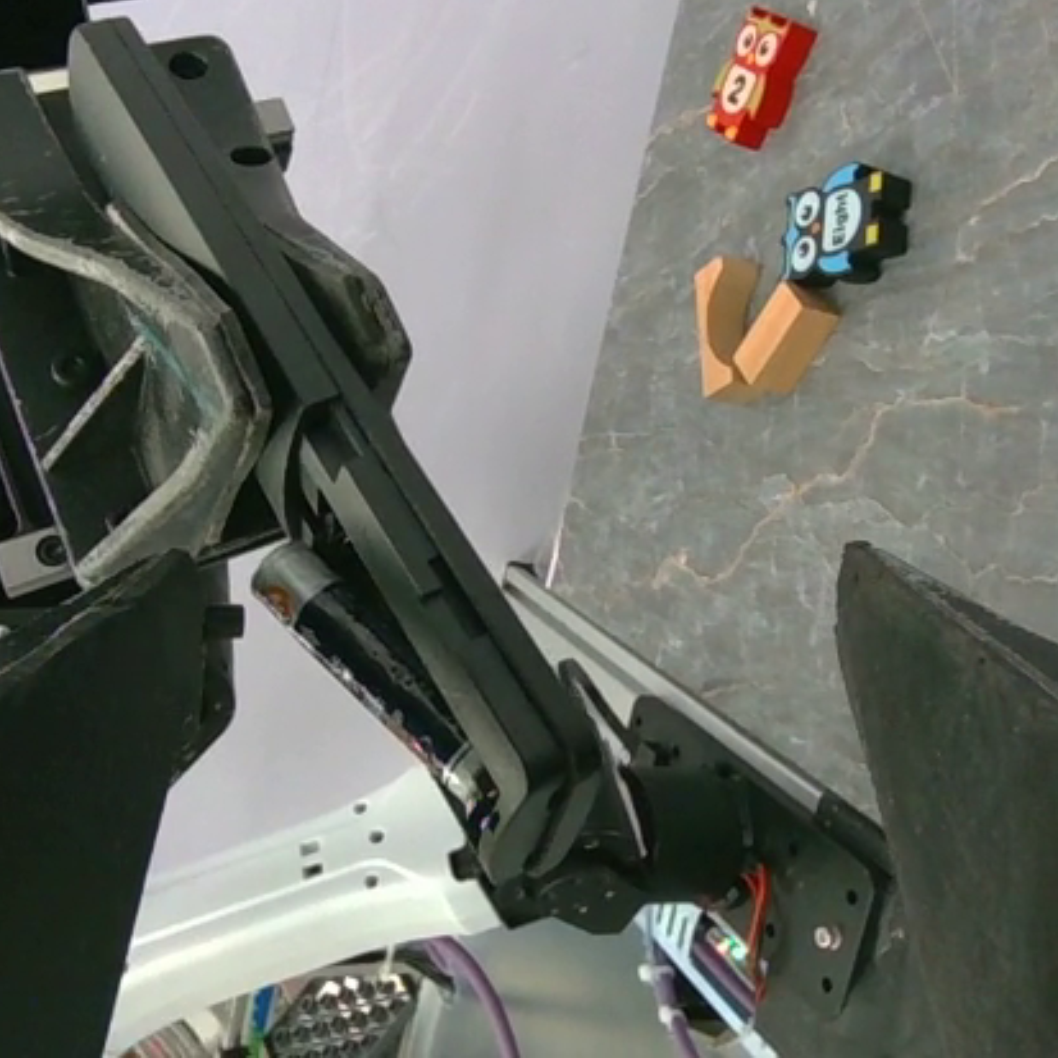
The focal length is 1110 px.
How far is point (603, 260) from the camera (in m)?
0.783
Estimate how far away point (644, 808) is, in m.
0.499
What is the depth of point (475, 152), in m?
0.733
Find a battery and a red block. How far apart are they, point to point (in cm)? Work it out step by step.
Battery: pixel (336, 621), depth ≈ 14.3 cm
Red block: pixel (751, 90), depth ≈ 60.4 cm
Gap in the image plane ≈ 26.2 cm
Depth gap = 60.4 - 14.3 = 46.1 cm
Straight-line distance = sqrt(gap in the image plane^2 + depth gap^2) = sqrt(26.2^2 + 46.1^2) = 53.0 cm
